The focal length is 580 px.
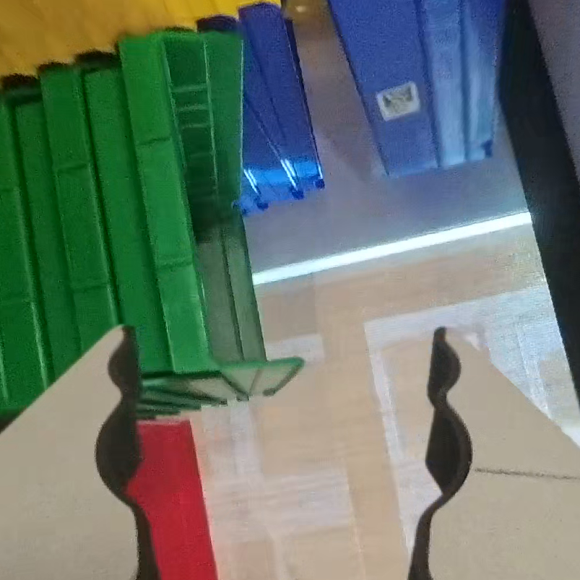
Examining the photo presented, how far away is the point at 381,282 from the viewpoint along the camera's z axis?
68.7cm

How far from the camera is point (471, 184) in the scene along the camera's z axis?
0.705m

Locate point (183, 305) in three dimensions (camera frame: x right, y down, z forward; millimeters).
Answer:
(-59, 13, 328)

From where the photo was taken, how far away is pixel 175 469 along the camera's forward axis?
2.011 feet

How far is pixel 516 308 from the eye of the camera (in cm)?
65.7

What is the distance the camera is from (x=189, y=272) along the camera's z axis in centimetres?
33.2

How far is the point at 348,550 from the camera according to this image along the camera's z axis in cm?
60.6

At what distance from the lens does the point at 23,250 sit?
36.8cm

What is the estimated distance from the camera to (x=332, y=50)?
71.6 centimetres

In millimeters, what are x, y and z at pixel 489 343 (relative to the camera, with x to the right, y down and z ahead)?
(224, 67, 650)

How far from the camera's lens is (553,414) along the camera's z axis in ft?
2.018

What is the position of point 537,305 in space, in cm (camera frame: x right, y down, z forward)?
(27.6, 2.4, 65.4)
